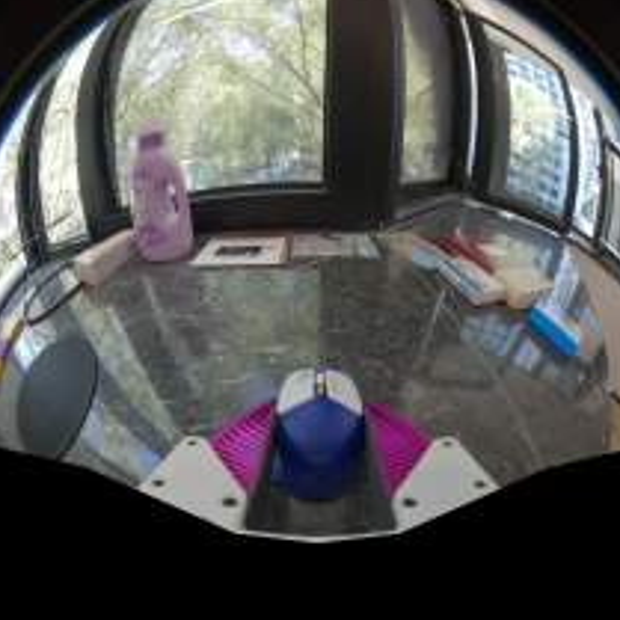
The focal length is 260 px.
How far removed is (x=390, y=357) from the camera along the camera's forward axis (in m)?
0.247

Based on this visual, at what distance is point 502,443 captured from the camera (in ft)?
0.506

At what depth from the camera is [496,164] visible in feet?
2.451

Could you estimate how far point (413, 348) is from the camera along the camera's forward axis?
25.5 centimetres

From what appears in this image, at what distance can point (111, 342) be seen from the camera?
0.832 ft

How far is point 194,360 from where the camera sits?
0.794 ft

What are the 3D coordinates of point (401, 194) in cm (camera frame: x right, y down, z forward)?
(25.3, -32.1, 63.8)

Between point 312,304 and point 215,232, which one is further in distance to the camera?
point 215,232

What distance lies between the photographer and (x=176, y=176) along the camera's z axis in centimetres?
34.8

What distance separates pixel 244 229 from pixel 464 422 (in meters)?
0.499

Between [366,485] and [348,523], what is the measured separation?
33mm

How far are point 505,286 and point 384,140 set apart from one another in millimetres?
333

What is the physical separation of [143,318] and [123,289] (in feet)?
0.406

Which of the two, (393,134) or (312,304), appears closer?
(312,304)

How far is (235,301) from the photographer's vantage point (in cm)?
32.3

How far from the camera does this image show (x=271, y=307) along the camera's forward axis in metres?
0.312

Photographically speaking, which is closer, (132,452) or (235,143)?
(132,452)

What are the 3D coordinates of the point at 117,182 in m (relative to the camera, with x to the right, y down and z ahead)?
(-0.502, -0.326, 0.459)

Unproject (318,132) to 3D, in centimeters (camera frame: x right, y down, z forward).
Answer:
(1.5, -35.9, 43.4)

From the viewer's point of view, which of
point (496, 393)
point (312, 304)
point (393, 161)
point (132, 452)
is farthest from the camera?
point (393, 161)

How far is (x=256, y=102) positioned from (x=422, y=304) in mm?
491

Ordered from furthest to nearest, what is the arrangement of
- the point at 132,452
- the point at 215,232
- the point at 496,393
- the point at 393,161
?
the point at 215,232
the point at 393,161
the point at 496,393
the point at 132,452

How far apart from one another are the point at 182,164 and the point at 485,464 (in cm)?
70.0
